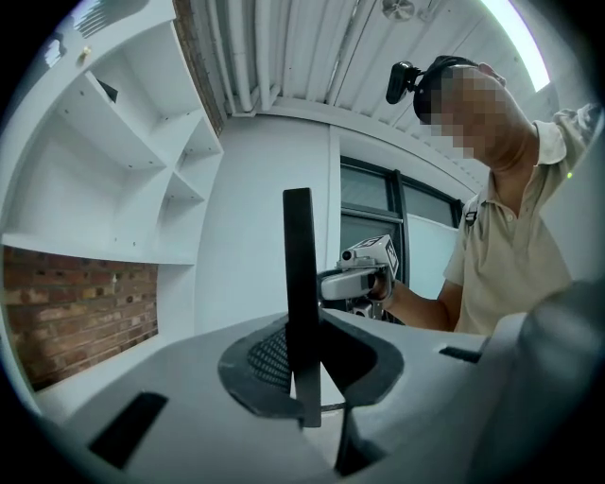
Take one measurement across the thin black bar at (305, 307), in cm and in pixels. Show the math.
True size ~ 1.9 cm
Endpoints: (288, 308), (318, 307)
Size in the image = sqrt((318 - 288)**2 + (308 - 307)**2) = 30 px
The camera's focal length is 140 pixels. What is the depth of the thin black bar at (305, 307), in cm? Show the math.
Depth = focal length * true size / size in the image = 140 * 1.9 / 30 = 8.9 cm
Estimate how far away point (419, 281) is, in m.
1.387
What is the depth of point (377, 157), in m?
1.398
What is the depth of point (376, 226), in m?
1.425
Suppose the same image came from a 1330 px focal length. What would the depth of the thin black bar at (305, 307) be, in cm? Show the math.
Depth = focal length * true size / size in the image = 1330 * 1.9 / 30 = 84.2 cm
